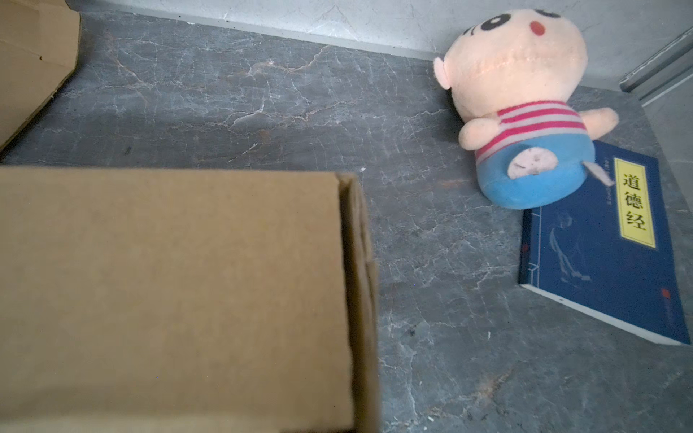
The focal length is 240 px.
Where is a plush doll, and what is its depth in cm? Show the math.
Pixel: (513, 65)
Edges: (489, 19), (568, 194)
Size in the image = √((568 - 489)² + (194 - 19)²) = 192 px
Physical size ≈ 15.5 cm
Distance = focal length × physical size / size in the image = 240 × 15.5 / 192 = 19.4 cm
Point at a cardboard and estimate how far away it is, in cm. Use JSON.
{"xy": [47, 30], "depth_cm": 24.1}
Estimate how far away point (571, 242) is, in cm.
22.7
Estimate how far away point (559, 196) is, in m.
0.20
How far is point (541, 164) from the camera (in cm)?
18.5
